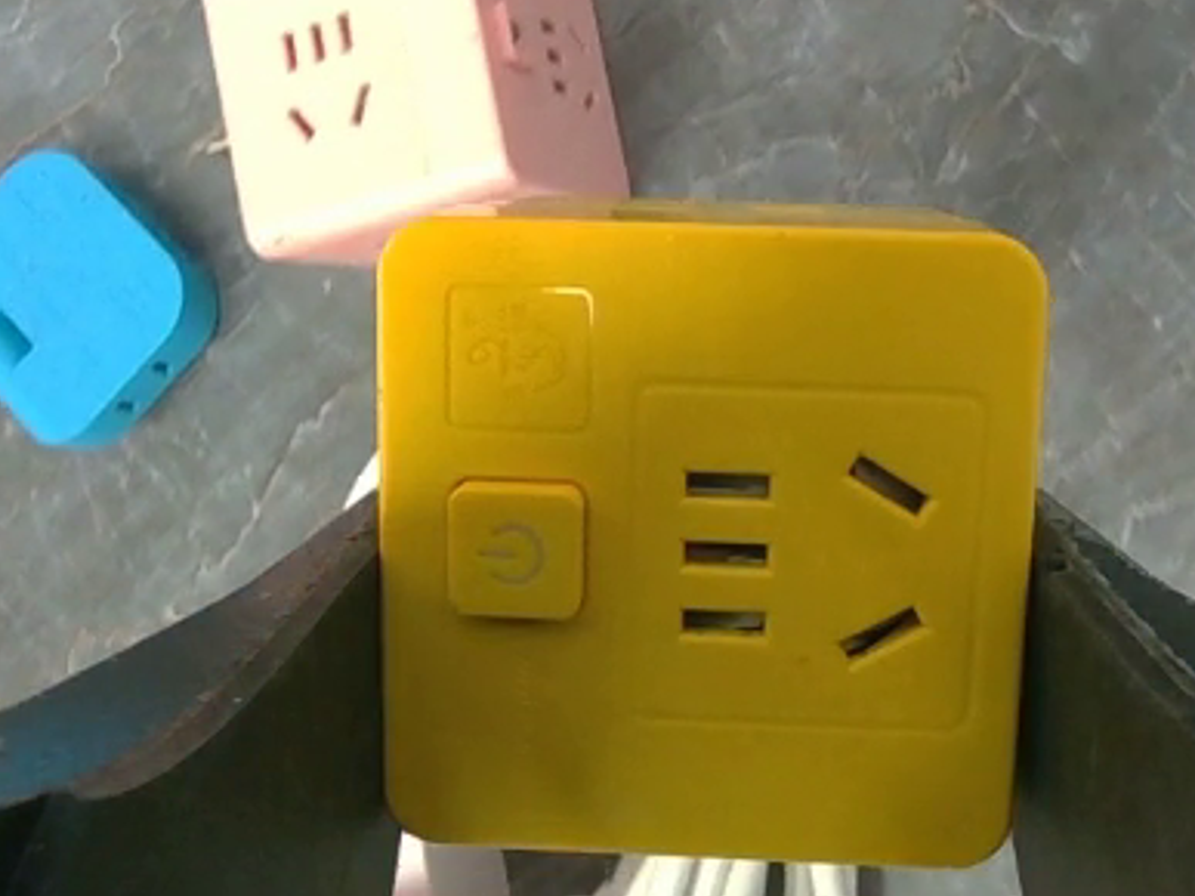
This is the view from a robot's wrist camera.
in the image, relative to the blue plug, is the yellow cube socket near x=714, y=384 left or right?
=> right
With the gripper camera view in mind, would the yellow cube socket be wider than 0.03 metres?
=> yes
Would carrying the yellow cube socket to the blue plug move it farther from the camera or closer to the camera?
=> farther
